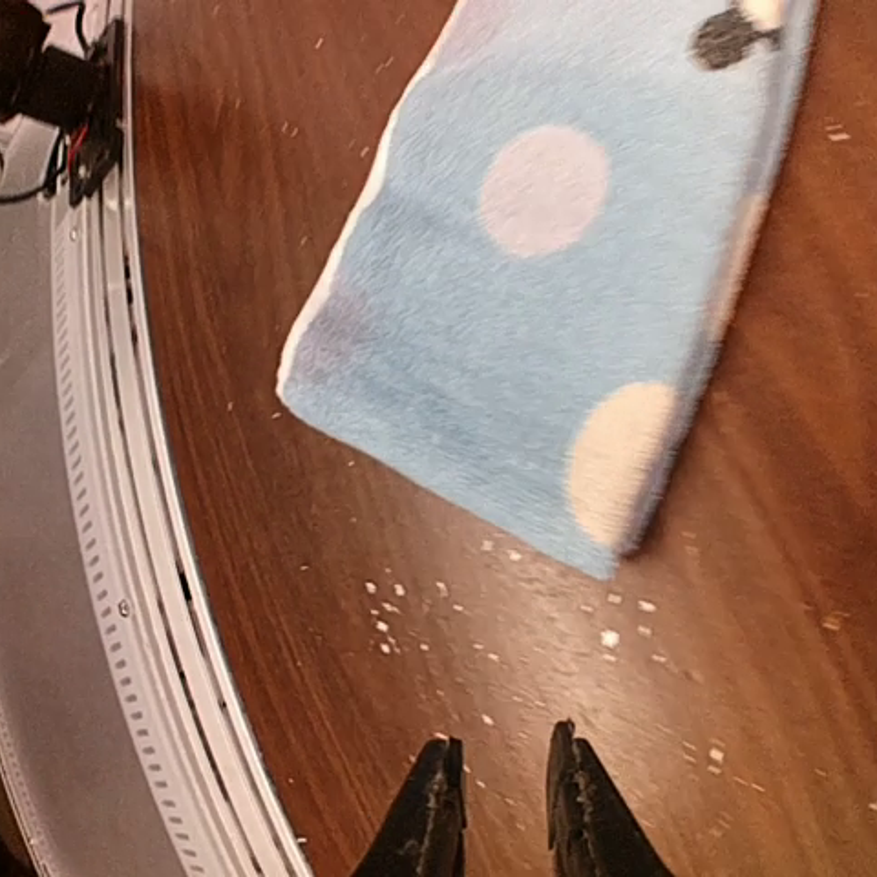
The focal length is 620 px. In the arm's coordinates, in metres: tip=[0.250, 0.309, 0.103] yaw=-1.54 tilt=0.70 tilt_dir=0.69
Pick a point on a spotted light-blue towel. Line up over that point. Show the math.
Spotted light-blue towel: at (507, 333)
Spot straight below the gripper: (647, 649)
Gap right in the image ≈ -0.037 m
Gap up in the image ≈ 0.097 m
Image right, in the arm's axes = (cos(yaw), sin(yaw)) = (cos(-1.54), sin(-1.54)) = (0.031, -1.000)
Image up, in the arm's axes = (-sin(yaw), cos(yaw)) = (1.000, 0.031)
Move = gap right · image right + gap up · image up = -0.037 · (0.031, -1.000) + 0.097 · (1.000, 0.031) = (0.096, 0.040) m
New position = tip + move = (0.250, 0.309) + (0.096, 0.040) = (0.346, 0.349) m
Distance to move = √(0.096² + 0.040²) = 0.104 m
Already lined up (within 0.02 m)? 0.104 ≥ 0.02, so no
